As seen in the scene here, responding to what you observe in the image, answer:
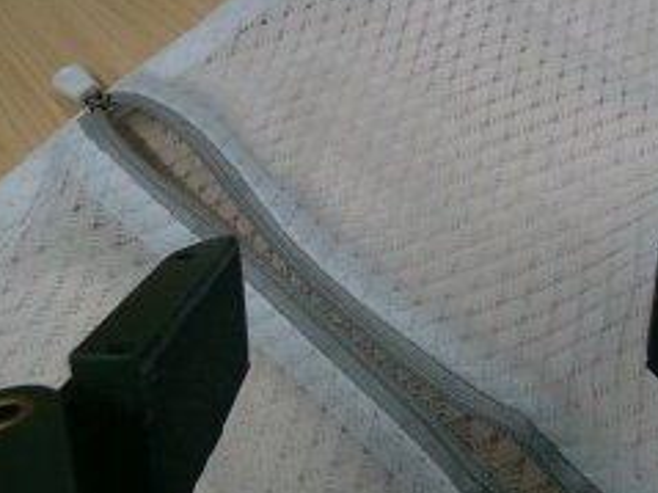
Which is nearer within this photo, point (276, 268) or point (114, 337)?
point (114, 337)

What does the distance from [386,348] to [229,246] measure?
0.057 metres

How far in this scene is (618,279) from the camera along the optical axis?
13.8 cm

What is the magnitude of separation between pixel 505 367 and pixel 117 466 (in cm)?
8.9

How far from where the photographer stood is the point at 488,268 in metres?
0.144

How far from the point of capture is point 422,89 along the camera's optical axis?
0.559 feet

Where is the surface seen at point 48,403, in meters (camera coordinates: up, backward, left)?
(-0.017, -0.067, 0.029)

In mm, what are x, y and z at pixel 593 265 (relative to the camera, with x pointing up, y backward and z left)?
(-5, -140, -65)

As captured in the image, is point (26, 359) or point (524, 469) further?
point (26, 359)

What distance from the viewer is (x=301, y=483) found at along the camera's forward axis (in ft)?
0.423

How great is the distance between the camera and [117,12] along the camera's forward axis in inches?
7.82

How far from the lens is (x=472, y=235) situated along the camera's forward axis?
14.9 centimetres

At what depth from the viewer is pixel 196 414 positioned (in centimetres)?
7.9

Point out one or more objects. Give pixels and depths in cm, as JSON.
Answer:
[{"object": "grey zipper", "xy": [340, 298], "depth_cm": 14.4}]

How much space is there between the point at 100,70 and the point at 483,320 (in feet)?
0.448

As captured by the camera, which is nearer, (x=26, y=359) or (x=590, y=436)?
(x=590, y=436)

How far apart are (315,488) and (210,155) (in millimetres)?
85

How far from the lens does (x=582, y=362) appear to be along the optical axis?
0.130 metres
